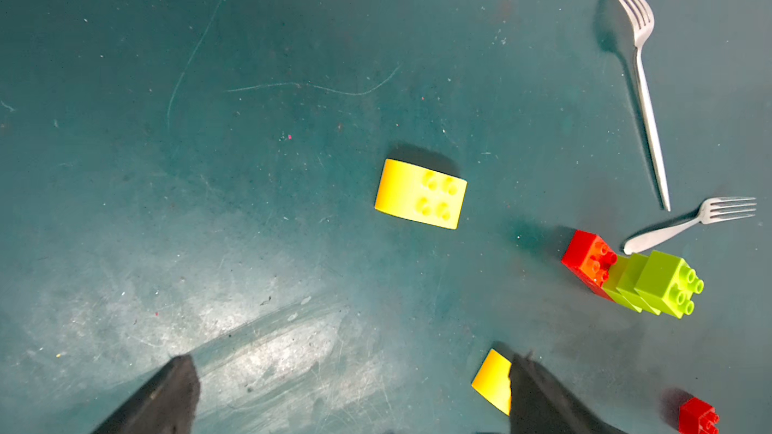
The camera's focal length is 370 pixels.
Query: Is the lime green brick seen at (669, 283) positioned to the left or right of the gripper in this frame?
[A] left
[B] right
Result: B
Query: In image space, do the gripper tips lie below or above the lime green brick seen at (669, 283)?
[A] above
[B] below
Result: B
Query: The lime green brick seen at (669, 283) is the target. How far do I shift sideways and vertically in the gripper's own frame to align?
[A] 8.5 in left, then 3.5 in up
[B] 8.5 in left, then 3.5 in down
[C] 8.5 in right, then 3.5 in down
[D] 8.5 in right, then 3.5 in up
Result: C
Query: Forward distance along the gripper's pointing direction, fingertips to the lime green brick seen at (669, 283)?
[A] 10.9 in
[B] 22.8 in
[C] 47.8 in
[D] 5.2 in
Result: D
